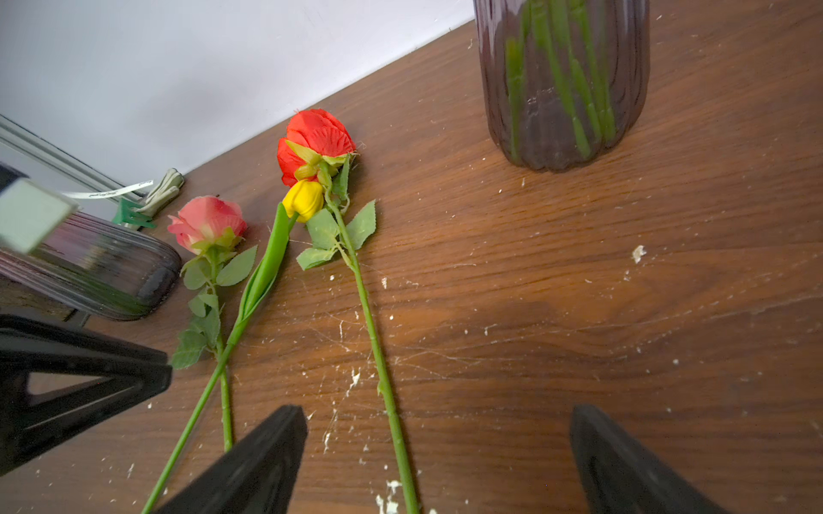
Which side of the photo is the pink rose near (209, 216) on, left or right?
left
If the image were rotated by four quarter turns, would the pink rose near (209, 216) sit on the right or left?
left
